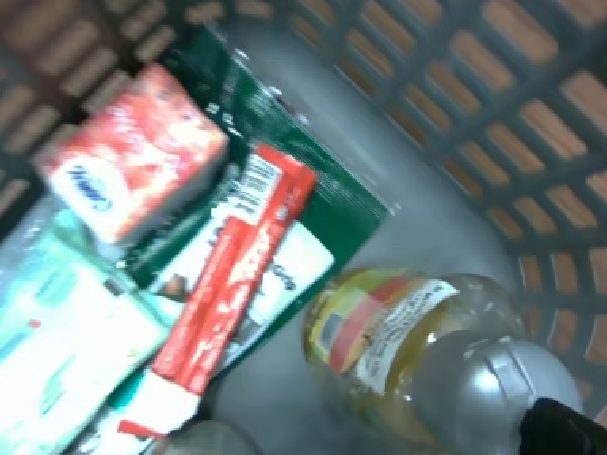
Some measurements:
Question: Is point 251,340 out past 16 centimetres from the camera?
Answer: yes

Question: Is point 598,324 out past 10 centimetres from the camera?
Answer: yes

Question: Is point 45,314 out past 11 centimetres from the camera?
Answer: yes

Question: Is point 553,189 out past 10 centimetres from the camera?
Answer: yes

Question: Is point 370,133 out past 10 centimetres from the camera?
Answer: yes

Question: Is point 70,392 out past 30 centimetres from the camera?
Answer: no

Question: Give me the depth of point 10,340. Round it. Say it as you would aloud.
Answer: twenty-two centimetres

